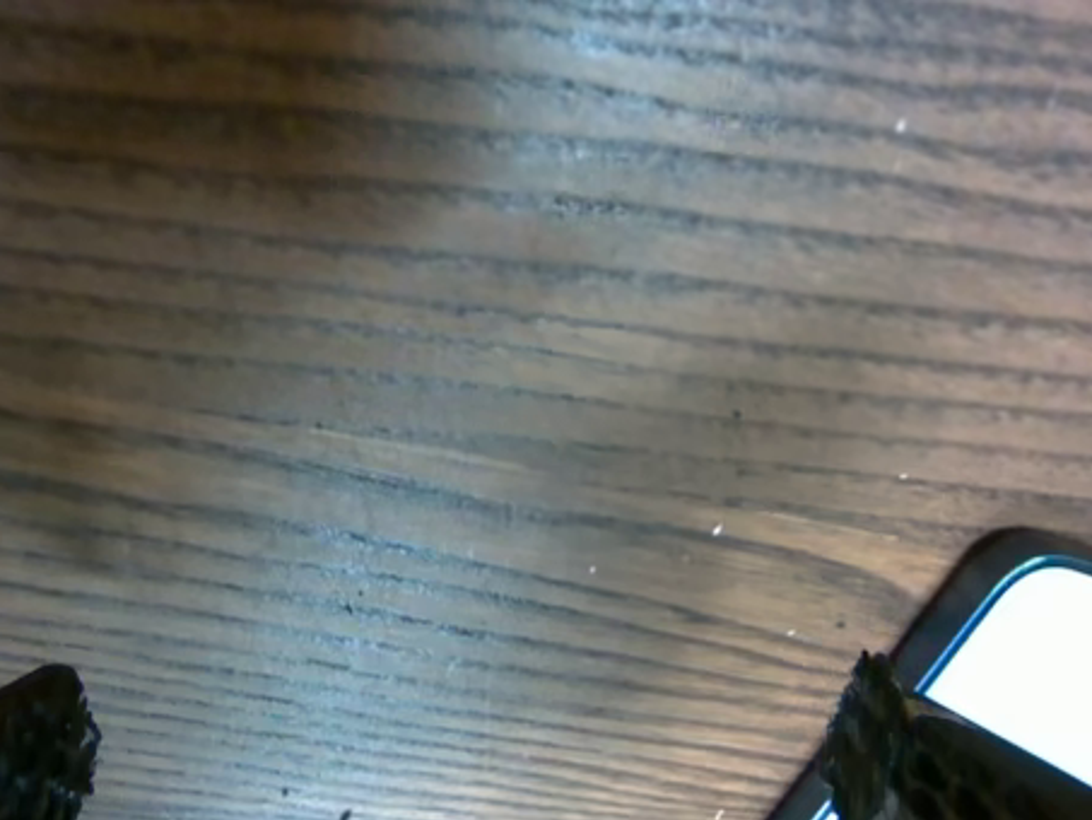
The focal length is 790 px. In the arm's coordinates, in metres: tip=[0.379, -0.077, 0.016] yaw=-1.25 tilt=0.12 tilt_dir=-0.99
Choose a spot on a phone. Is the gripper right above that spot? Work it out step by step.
Phone: pixel (1071, 647)
Spot straight below the gripper: (452, 598)
Gap right in the image ≈ 0.099 m
Gap up in the image ≈ -0.012 m
Image right, in the arm's axes = (cos(yaw), sin(yaw)) = (cos(-1.25), sin(-1.25)) = (0.315, -0.949)
Image up, in the arm's axes = (-sin(yaw), cos(yaw)) = (0.949, 0.315)
Move = gap right * image right + gap up * image up = 0.099 * (0.315, -0.949) + (-0.012) * (0.949, 0.315) = (0.020, -0.098) m
Target = tip + move = (0.379, -0.077) + (0.020, -0.098) = (0.399, -0.175) m
Distance to move = sqrt(0.020^2 + (-0.098)^2) = 0.100 m
Lined up (within 0.02 m)? 0.100 >= 0.02, so no
